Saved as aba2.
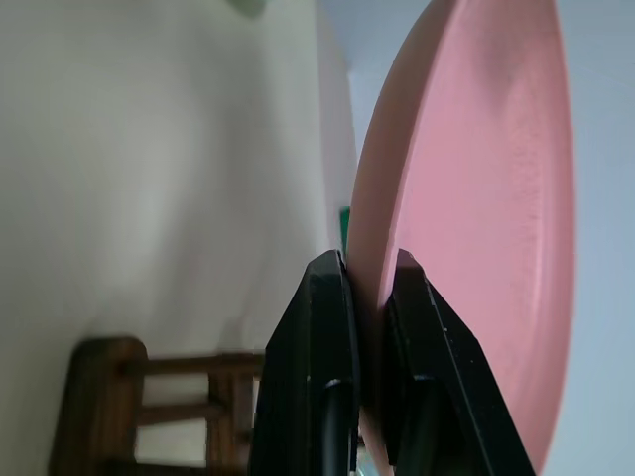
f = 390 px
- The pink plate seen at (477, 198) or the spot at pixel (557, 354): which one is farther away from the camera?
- the spot at pixel (557, 354)
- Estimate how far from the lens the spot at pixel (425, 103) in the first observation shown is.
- 69 mm
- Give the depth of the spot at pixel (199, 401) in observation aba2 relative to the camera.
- 226 mm
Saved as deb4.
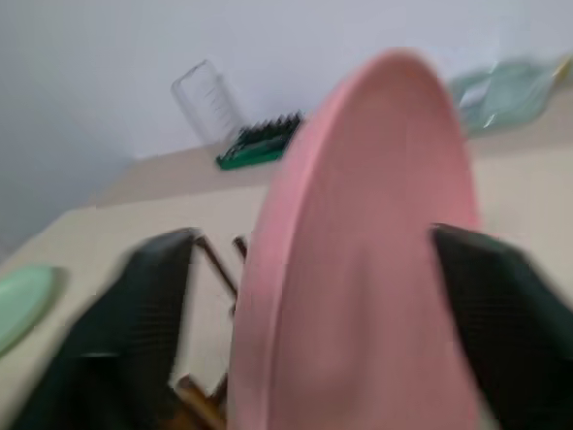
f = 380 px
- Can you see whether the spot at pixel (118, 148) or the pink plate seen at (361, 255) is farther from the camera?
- the spot at pixel (118, 148)
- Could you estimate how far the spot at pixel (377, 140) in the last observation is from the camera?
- 139 mm
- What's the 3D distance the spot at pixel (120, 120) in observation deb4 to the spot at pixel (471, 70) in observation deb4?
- 677 mm
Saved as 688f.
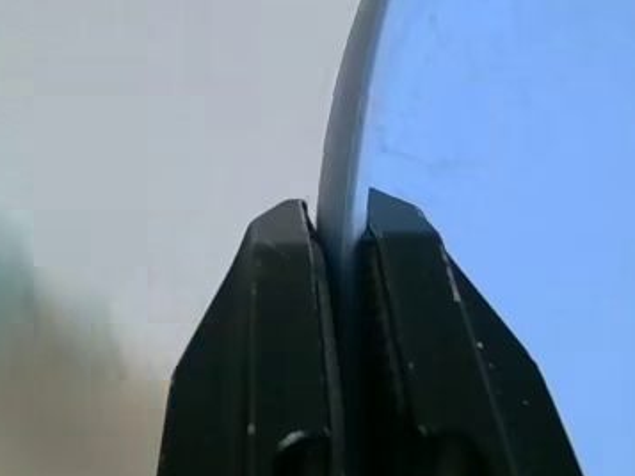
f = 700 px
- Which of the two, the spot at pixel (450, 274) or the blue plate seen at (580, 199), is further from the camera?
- the blue plate seen at (580, 199)
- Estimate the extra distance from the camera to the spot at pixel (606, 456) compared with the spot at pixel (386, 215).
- 67 mm
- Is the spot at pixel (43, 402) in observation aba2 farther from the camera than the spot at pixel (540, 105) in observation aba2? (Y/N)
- N
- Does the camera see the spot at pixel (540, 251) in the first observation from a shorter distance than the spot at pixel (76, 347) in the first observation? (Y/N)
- N
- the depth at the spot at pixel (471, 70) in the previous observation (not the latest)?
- 497 mm
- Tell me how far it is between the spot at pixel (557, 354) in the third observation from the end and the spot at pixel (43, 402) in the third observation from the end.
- 238 mm
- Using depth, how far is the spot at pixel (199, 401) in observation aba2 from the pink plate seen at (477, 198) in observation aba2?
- 186 mm
